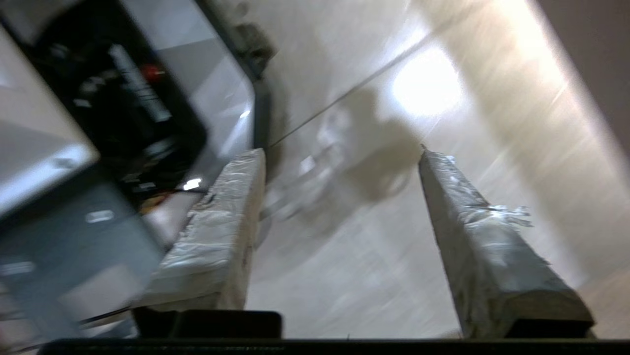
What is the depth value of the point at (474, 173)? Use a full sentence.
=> The camera sees the point at (474, 173) at a depth of 23.7 in.
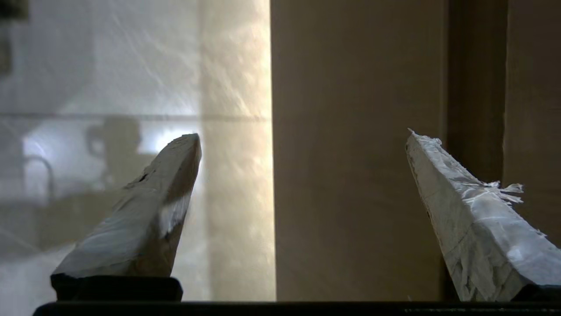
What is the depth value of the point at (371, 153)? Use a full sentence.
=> The camera sees the point at (371, 153) at a depth of 9.0 in.
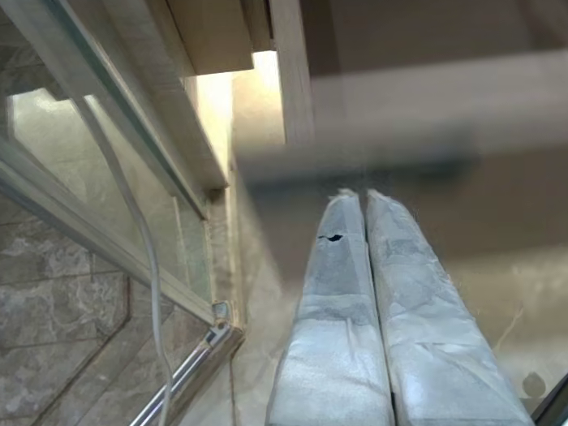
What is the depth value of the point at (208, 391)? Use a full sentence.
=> The camera sees the point at (208, 391) at a depth of 23.9 in.
